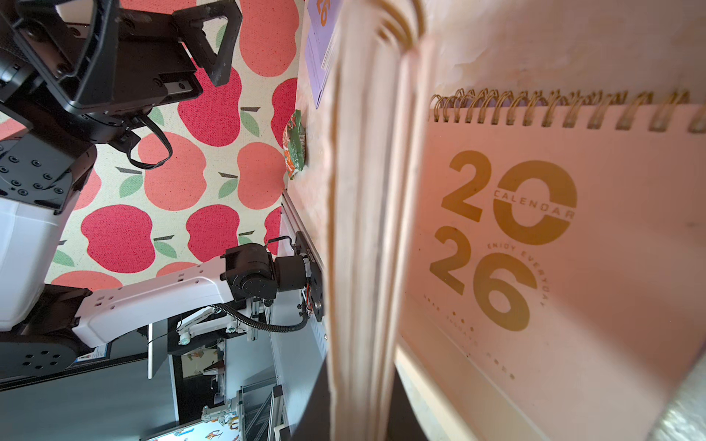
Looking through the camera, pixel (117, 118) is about 24.2 centimetres away.
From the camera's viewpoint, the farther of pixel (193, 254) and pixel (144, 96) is pixel (193, 254).
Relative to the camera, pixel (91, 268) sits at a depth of 61.5 centimetres.
